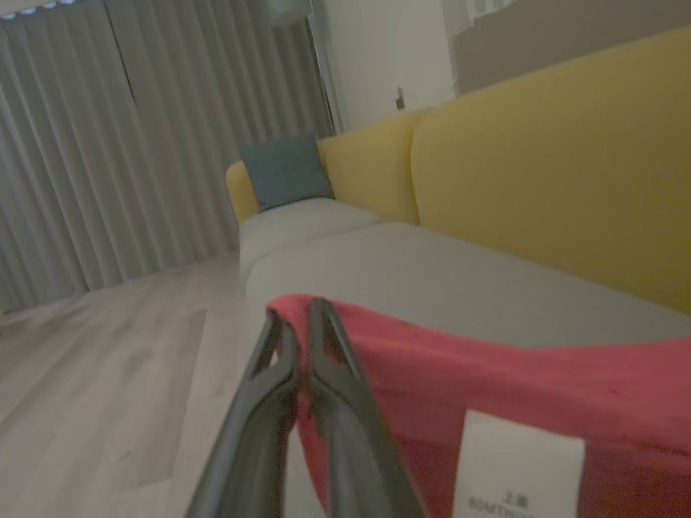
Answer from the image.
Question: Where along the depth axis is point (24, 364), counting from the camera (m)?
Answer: 1.85 meters

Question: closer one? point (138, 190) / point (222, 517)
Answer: Point (222, 517)

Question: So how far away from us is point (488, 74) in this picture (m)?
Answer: 1.38 meters

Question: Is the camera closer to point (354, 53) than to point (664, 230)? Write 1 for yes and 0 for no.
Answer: 0

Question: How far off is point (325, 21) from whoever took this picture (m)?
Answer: 2.85 meters

